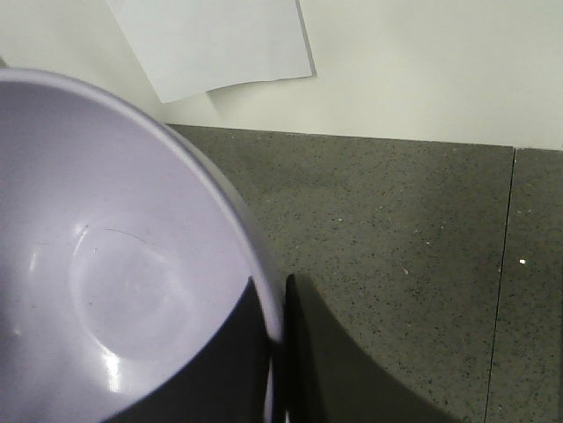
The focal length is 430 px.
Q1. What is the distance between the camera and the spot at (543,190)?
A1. The spot at (543,190) sits about 484 mm away.

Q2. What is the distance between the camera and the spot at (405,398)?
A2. The spot at (405,398) sits about 65 mm away.

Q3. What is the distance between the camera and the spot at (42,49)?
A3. The spot at (42,49) sits about 712 mm away.

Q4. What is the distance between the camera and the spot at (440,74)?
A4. The spot at (440,74) sits about 481 mm away.

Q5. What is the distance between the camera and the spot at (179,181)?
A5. The spot at (179,181) sits about 126 mm away.

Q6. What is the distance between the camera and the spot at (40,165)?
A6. The spot at (40,165) sits about 135 mm away.

